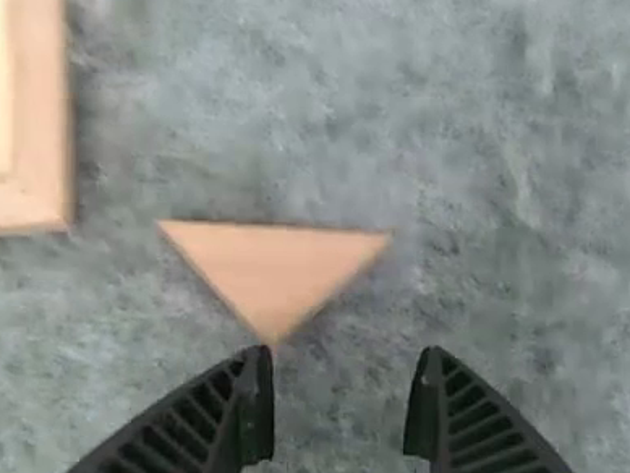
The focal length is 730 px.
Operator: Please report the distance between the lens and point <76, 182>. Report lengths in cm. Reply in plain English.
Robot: Along the camera's viewing axis, point <76, 182> is 15.5 centimetres out.
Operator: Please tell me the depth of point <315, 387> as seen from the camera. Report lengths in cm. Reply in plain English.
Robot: The range from the camera to point <315, 387> is 15.4 centimetres.
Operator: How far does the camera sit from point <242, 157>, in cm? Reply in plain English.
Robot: Along the camera's viewing axis, point <242, 157> is 16.2 centimetres out.
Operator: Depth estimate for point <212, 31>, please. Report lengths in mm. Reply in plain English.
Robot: From the viewpoint of this photo, point <212, 31> is 167 millimetres away.
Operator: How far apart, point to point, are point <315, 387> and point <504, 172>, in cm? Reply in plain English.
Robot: distance from point <315, 387> to point <504, 172> is roughly 6.6 centimetres
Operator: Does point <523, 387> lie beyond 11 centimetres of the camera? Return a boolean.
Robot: True
